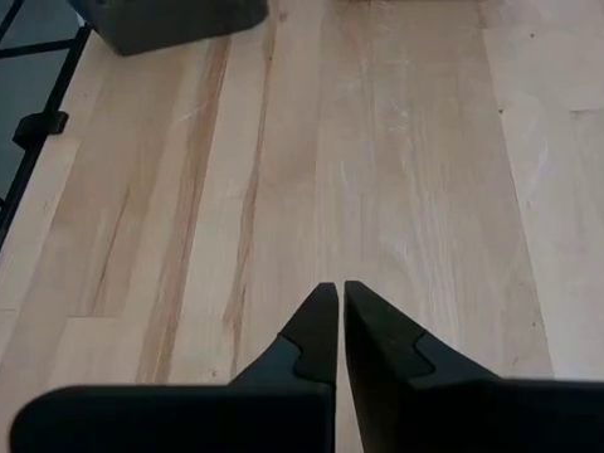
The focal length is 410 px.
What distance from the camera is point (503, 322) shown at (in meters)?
0.243

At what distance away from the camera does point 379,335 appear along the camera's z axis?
0.074m

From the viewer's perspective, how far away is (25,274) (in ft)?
1.090

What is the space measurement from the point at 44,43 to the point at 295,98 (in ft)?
7.456

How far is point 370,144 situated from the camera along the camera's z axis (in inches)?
12.63

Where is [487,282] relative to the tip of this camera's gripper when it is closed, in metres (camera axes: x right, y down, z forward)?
(0.107, 0.016, 0.146)

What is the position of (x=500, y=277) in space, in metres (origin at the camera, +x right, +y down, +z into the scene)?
(0.124, 0.032, 0.255)

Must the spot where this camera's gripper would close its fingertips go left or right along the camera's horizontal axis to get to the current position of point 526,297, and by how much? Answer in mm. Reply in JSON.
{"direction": "right", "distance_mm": 127}

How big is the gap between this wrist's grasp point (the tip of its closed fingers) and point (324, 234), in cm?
18.5

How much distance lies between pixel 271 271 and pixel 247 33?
26.3cm

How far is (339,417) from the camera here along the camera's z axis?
9.37 inches

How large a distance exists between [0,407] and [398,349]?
1.095ft

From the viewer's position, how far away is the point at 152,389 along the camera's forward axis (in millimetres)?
35

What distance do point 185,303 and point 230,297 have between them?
0.035 metres

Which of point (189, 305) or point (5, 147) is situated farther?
point (5, 147)

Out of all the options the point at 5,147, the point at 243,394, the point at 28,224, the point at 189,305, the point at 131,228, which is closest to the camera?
the point at 243,394

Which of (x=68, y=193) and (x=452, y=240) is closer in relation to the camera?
(x=452, y=240)

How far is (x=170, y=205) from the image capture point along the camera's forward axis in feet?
1.096

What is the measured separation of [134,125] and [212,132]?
8.6 cm

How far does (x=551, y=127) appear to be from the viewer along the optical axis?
0.968ft

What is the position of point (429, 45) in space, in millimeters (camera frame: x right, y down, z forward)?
(112, -158, 355)

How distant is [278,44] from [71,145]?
22.6cm

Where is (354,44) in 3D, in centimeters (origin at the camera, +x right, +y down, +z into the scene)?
(4.8, -16.8, 37.5)

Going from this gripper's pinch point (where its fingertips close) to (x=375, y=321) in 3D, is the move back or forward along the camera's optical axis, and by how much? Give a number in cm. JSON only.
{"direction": "back", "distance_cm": 2.9}

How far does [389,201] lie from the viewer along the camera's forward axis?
0.967 feet

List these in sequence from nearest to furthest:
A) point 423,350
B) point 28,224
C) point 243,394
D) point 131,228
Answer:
point 243,394
point 423,350
point 131,228
point 28,224

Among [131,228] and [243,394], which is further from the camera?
[131,228]
